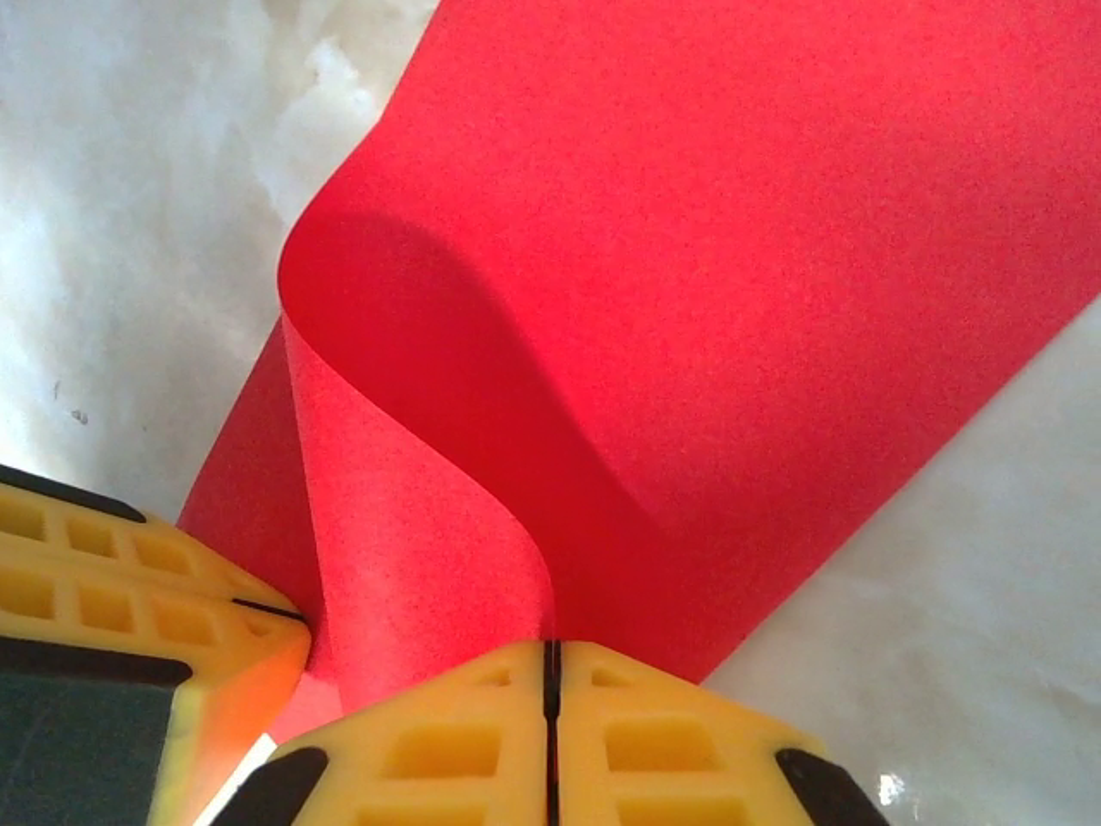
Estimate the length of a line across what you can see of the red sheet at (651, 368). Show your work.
Physical size ≈ 12.0 cm
Endpoints: (257, 368), (1017, 368)
Size in the image = 1017 - 257 = 760 px
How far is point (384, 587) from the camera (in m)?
0.113
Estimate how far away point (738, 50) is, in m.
0.085
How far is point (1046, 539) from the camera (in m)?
0.079
